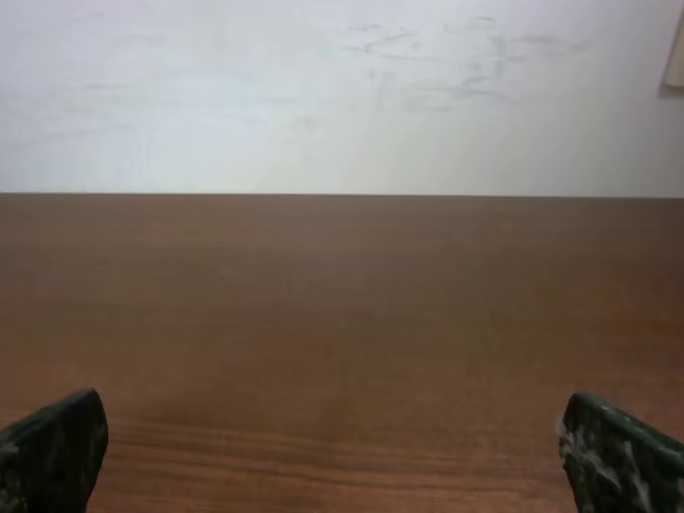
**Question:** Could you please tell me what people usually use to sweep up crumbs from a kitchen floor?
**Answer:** A broom and dustpan

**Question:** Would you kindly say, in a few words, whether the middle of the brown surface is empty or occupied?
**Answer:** It is empty.

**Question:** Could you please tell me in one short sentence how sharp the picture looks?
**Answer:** The picture looks soft and slightly blurry.

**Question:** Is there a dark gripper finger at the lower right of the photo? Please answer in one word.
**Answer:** Yes

**Question:** Is the point at (x=305, y=89) further back in the scene than the point at (x=14, y=413)?
**Answer:** yes

**Question:** Give me the range from the camera to the point at (x=173, y=365). No need to be exact.
**Answer:** approximately 35 cm

